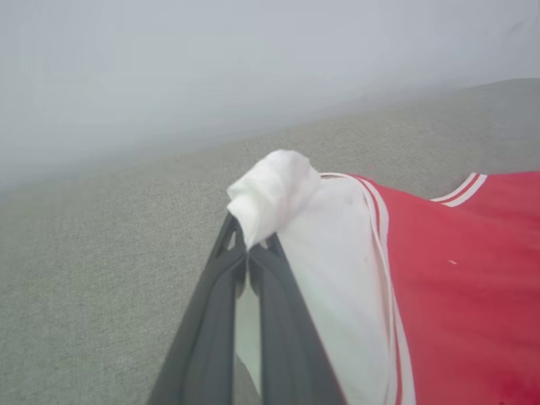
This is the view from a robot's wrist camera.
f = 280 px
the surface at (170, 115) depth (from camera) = 44 centimetres
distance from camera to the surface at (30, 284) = 23 centimetres
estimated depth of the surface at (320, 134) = 37 centimetres
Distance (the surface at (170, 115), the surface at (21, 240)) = 27 centimetres
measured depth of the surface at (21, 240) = 26 centimetres
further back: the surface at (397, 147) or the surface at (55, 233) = the surface at (397, 147)
